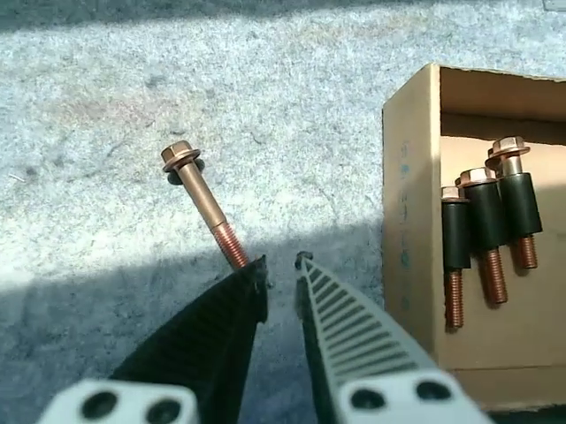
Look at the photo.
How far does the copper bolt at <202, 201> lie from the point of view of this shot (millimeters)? Roughly 197 millimeters.
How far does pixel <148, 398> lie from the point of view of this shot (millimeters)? Roughly 73 millimeters.
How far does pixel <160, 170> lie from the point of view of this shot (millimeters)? Roughly 206 millimeters.
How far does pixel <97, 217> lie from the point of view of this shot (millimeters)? Roughly 195 millimeters.
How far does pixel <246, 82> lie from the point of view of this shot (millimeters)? Roughly 224 millimeters.
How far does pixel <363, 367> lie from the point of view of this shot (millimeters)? Roughly 81 millimeters.
